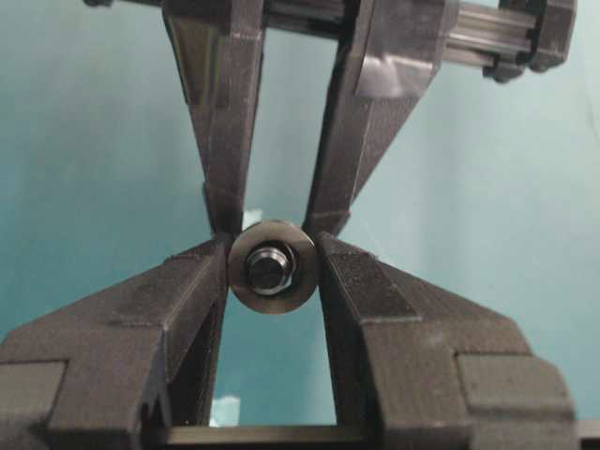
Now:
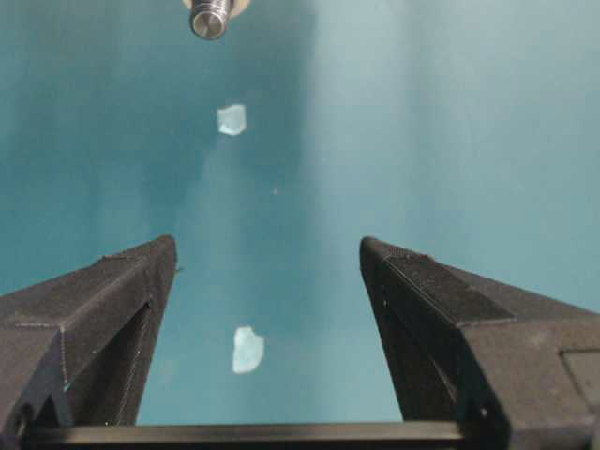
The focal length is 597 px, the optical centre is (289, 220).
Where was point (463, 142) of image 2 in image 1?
out of view
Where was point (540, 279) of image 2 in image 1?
out of view
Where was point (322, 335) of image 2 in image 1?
out of view
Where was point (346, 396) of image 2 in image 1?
out of view
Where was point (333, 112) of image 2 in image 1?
[313, 416]
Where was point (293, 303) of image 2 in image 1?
out of view
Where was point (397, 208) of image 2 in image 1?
out of view
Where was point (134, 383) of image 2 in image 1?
on the gripper
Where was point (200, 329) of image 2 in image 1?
out of view
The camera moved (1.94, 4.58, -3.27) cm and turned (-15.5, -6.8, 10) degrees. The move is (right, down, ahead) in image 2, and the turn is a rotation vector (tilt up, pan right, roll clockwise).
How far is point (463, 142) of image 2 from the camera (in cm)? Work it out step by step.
In image 1: out of view, so can't triangulate
Depth ≈ 22.2 cm
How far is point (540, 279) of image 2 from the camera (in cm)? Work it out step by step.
In image 1: out of view, so can't triangulate
Depth ≈ 21.1 cm
